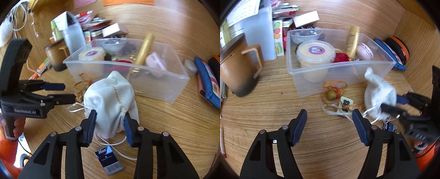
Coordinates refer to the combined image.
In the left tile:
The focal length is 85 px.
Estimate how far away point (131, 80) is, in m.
0.146
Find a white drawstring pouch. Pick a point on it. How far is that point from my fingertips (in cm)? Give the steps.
Where the fingertips would meet: pixel (109, 115), depth ≈ 12.9 cm
White drawstring pouch: pixel (111, 101), depth ≈ 9.6 cm
Forward = object depth - fingertip depth = 9.6 - 12.9 = -3.3 cm
Right of the fingertips ≈ 0.2 cm
Down from the fingertips ≈ -2.5 cm
Total distance = √(forward² + right² + down²) = √((-3.3)² + 0.2² + (-2.5)²) = 4.1 cm
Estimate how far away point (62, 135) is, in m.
0.066
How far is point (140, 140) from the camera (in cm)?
6.3
